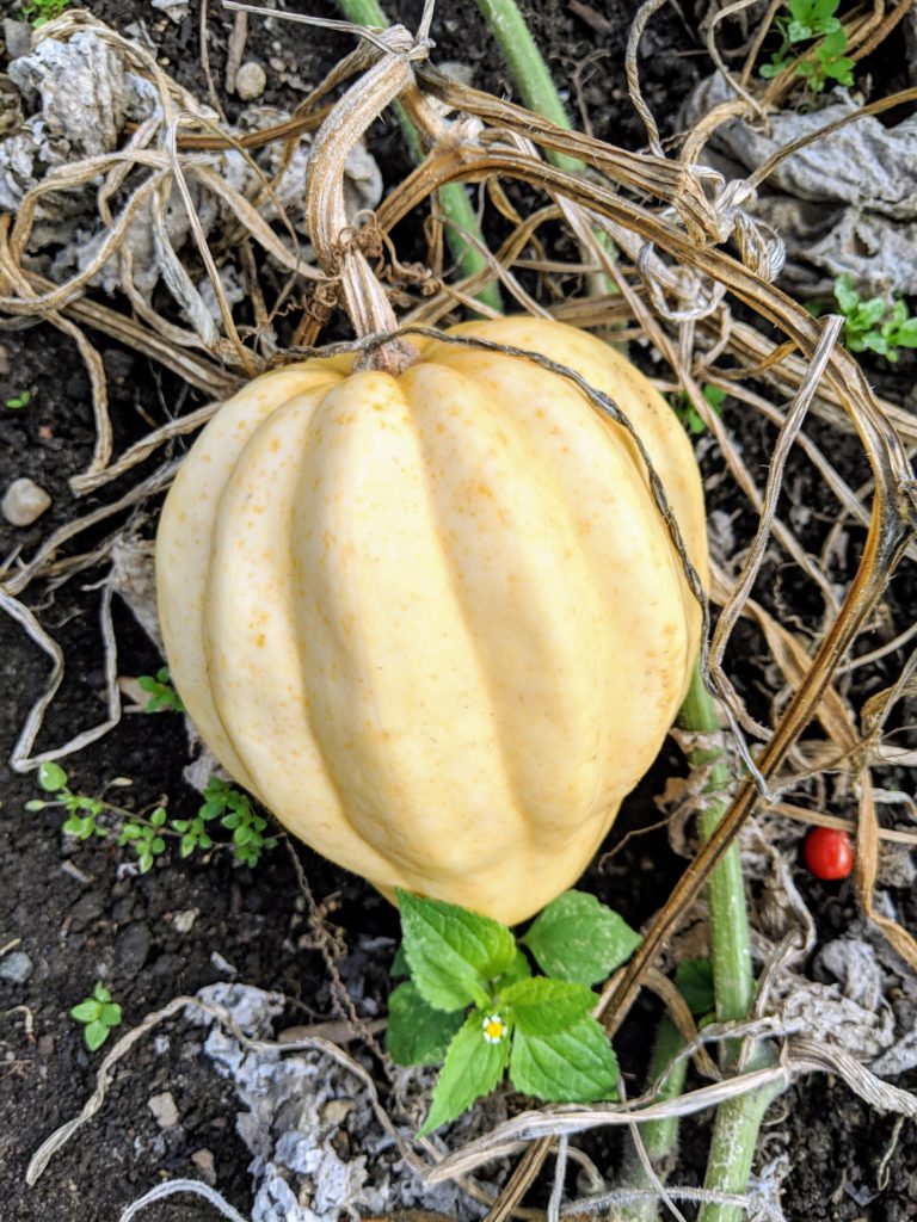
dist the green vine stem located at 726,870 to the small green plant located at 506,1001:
7 cm.
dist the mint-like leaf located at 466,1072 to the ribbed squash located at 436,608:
12 cm.
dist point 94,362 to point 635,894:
22 cm.
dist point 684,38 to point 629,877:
26 cm.
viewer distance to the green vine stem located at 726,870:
43 cm.
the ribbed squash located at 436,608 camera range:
34 cm.
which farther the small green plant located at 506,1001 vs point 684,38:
Point 684,38.
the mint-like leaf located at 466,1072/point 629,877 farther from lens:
Point 629,877.
